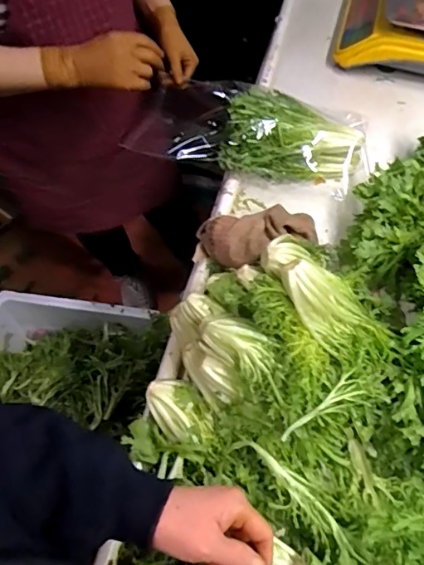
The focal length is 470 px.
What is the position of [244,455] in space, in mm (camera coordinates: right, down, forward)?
(41, 208, 564)

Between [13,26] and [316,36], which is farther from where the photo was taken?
[316,36]

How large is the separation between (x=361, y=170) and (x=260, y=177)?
184mm

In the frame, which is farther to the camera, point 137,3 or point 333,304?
point 137,3

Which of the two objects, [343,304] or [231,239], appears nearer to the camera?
[343,304]

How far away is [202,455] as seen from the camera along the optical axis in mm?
558

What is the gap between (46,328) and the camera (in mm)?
1468

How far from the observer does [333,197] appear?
769 mm

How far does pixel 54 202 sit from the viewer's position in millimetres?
1056

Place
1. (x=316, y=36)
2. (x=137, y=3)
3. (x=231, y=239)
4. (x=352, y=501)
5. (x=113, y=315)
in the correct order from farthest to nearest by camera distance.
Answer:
(x=113, y=315) → (x=316, y=36) → (x=137, y=3) → (x=231, y=239) → (x=352, y=501)

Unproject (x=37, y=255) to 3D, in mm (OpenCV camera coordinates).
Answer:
(-553, -86, 1639)

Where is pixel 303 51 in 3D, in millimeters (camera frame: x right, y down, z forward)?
(203, -500, 1017)

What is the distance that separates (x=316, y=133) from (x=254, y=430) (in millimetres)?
488

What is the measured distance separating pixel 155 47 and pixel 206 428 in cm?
55.8

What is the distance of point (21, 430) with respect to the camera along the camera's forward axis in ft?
1.428

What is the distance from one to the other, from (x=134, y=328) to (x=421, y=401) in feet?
2.951

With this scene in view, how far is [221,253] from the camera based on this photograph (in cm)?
68.0

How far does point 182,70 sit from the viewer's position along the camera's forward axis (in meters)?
0.903

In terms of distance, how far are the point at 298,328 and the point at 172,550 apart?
0.847 feet

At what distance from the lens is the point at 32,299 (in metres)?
1.360

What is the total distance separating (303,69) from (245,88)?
0.240 meters

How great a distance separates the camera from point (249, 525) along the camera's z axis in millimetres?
413

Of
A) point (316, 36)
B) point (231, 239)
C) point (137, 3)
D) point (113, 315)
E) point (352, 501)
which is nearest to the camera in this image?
point (352, 501)
